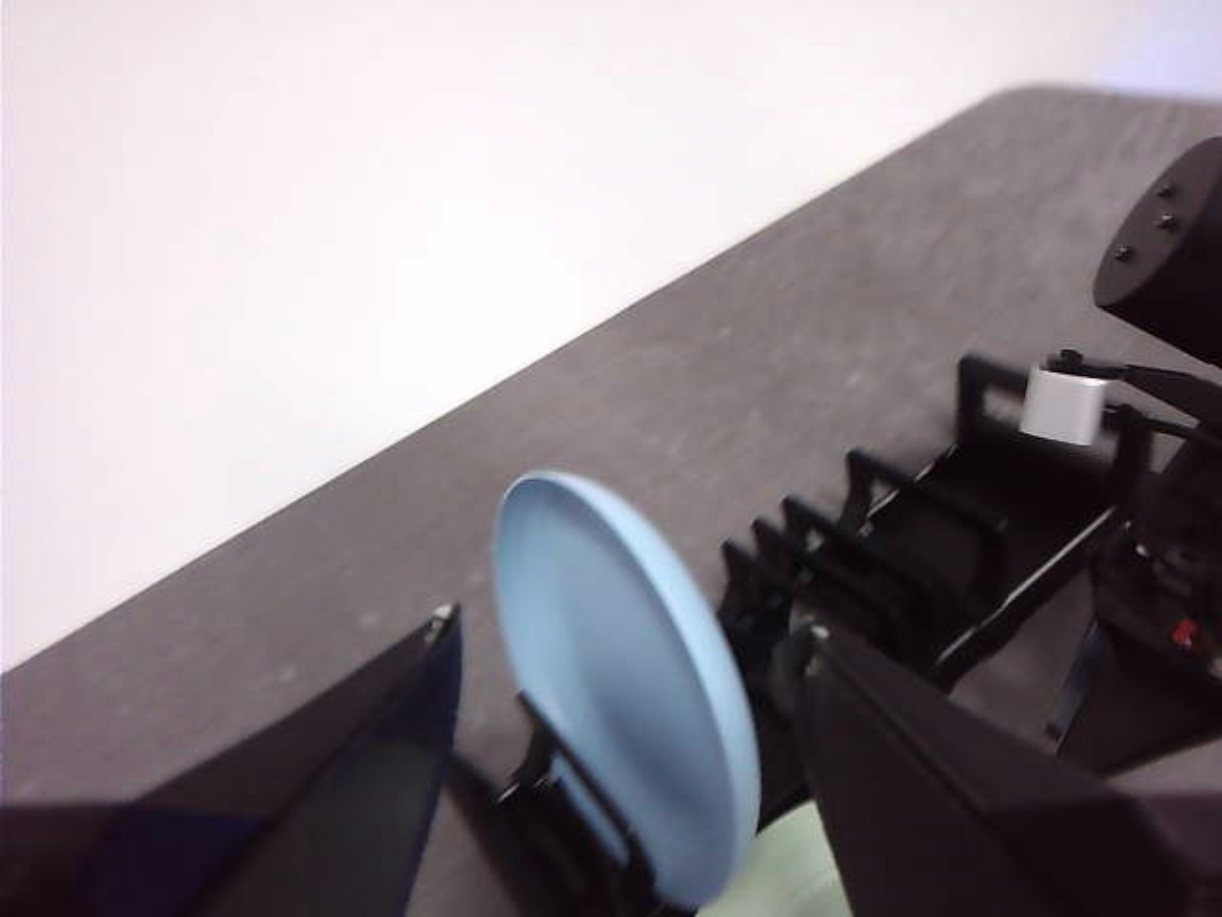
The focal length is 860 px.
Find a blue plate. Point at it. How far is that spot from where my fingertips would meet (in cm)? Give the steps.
Where the fingertips would meet: pixel (625, 635), depth ≈ 13.3 cm
Blue plate: pixel (621, 658), depth ≈ 42.1 cm
Forward = object depth - fingertip depth = 42.1 - 13.3 = 28.8 cm
Right of the fingertips ≈ -0.2 cm
Down from the fingertips ≈ 6.9 cm
Distance = √(forward² + right² + down²) = √(28.8² + (-0.2)² + 6.9²) = 29.6 cm
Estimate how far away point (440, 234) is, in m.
0.762
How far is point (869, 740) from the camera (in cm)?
10.0
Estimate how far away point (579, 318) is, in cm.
87.7
